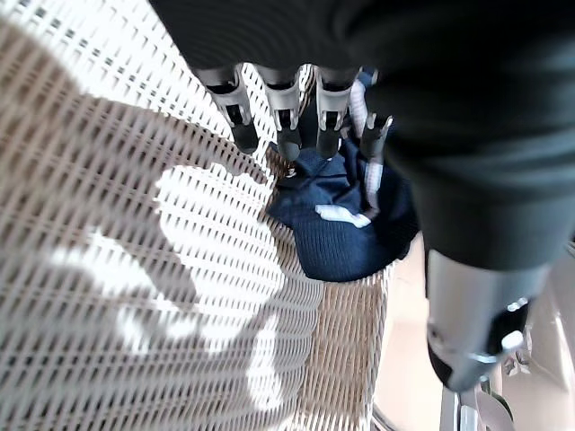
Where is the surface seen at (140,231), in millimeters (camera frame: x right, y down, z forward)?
(-83, 0, 151)

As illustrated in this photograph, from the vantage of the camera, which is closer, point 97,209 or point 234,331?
point 97,209

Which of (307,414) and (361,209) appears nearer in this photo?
(361,209)

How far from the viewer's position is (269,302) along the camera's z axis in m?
0.24

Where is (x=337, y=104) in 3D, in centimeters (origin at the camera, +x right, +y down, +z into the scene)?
(2.1, -6.2, 13.7)

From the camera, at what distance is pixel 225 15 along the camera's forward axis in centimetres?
6.2

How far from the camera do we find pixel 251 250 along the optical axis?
21.8cm

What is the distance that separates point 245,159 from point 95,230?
10.8 centimetres

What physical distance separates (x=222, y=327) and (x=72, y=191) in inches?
4.90

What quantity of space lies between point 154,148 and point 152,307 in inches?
3.52

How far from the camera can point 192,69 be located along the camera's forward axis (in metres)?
0.09

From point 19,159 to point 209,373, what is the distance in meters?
0.16

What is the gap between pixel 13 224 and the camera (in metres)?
0.11

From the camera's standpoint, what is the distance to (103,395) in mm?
142

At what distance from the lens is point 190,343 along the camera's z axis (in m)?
0.18

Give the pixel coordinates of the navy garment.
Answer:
(346, 225)

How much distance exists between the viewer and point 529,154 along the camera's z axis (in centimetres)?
4.8

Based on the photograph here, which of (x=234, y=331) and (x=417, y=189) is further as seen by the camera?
(x=234, y=331)
